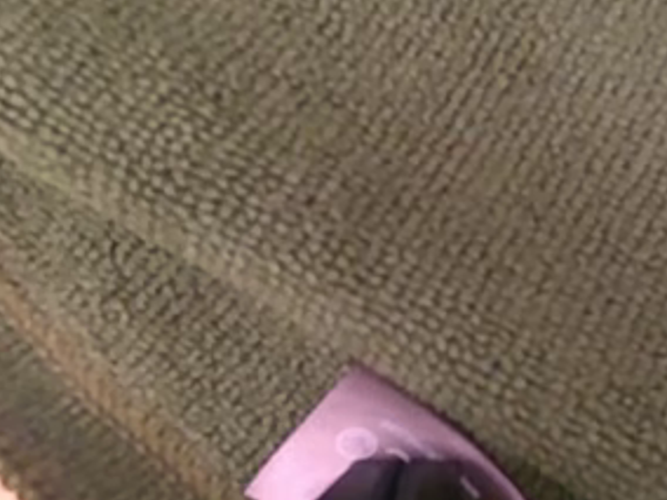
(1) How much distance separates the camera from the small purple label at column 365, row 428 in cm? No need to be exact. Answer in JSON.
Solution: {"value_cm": 16}
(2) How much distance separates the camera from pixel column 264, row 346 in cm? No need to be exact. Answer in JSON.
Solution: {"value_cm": 16}
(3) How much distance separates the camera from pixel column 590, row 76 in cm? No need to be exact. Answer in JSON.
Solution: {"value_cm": 16}
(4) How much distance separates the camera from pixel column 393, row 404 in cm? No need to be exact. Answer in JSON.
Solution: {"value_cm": 16}
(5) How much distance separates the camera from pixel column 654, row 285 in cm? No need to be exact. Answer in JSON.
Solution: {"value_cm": 15}
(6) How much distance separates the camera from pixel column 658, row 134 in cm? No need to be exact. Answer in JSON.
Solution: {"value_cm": 16}
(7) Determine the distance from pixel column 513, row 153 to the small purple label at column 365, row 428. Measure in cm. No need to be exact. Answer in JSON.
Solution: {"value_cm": 5}
